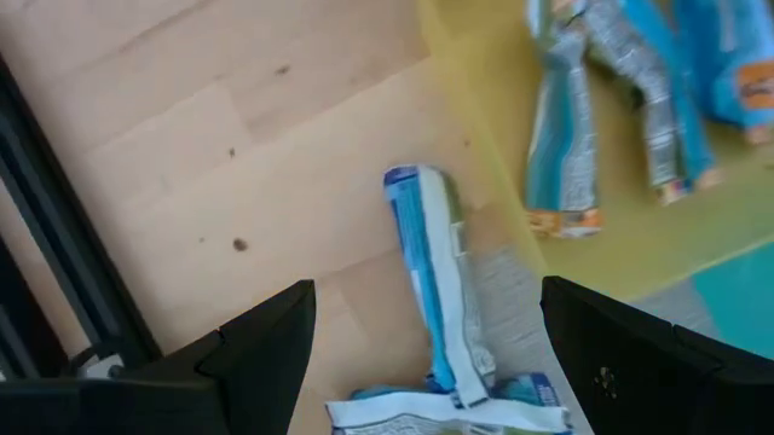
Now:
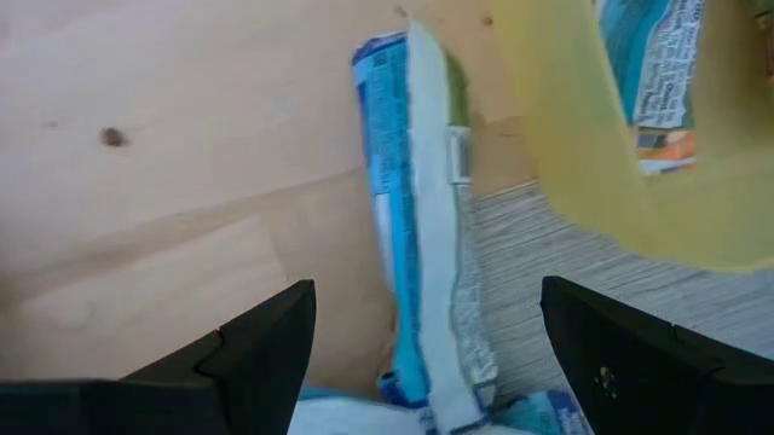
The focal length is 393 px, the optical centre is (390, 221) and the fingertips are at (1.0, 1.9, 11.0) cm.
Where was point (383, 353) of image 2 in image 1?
[426, 363]
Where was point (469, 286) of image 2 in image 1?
[473, 317]
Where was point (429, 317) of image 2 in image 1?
[450, 339]
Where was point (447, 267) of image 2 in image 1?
[457, 307]
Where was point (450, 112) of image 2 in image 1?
[450, 216]
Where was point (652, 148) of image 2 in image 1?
[576, 221]
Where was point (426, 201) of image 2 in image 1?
[440, 270]
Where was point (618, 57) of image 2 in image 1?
[548, 170]
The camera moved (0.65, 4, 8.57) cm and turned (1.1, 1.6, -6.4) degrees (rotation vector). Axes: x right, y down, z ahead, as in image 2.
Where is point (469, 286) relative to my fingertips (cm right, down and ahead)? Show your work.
In image 1: (473, 317)
Lens distortion: small
Corrected for the turn = (473, 317) rotated by (-1.1, -1.6, 6.4) degrees = (450, 333)
Shift in y = 333 - 286 = 47 px
Pixels from centre = 333 - 221 = 112 px
Depth = (focal length × move down - pixels from centre × move ahead) / shift = (393 × 4 - 112 × 8.57) / 47 = (1572 - 959.84) / 47 = 612.16 / 47 = 13.0 cm
Right of the camera = (x - centre x) × depth / focal length = (469 - 390) × 13.0 / 393 = 2.6 cm
Down from the camera = (y - centre y) × depth / focal length = (286 - 221) × 13.0 / 393 = 2.2 cm
Offset = (right, down, depth) - fingertips = (2.6, 2.2, 13.0) - (1.0, 1.9, 11.0) = (1.6, 0.3, 2.0) cm
Between the fingers? no
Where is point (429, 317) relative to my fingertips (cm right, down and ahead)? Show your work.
In image 1: (450, 339)
Lens distortion: small
Corrected for the turn = (450, 339) rotated by (-1.1, -1.6, 6.4) degrees = (425, 352)
Shift in y = 352 - 317 = 35 px
Pixels from centre = 352 - 221 = 131 px
Depth = (focal length × move down - pixels from centre × move ahead) / shift = (393 × 4 - 131 × 8.57) / 35 = (1572 - 1122.67) / 35 = 449.33 / 35 = 12.8 cm
Right of the camera = (x - centre x) × depth / focal length = (429 - 390) × 12.8 / 393 = 1.3 cm
Down from the camera = (y - centre y) × depth / focal length = (317 - 221) × 12.8 / 393 = 3.1 cm
Offset = (right, down, depth) - fingertips = (1.3, 3.1, 12.8) - (1.0, 1.9, 11.0) = (0.3, 1.2, 1.8) cm
Between the fingers? no
